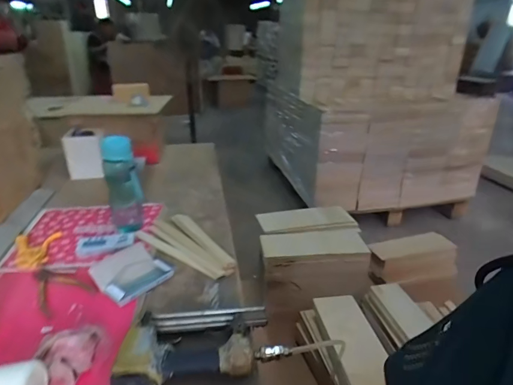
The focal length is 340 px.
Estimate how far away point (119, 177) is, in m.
0.81
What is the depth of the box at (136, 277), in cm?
72.1
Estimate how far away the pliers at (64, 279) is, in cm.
69.2
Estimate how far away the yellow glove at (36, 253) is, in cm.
78.5
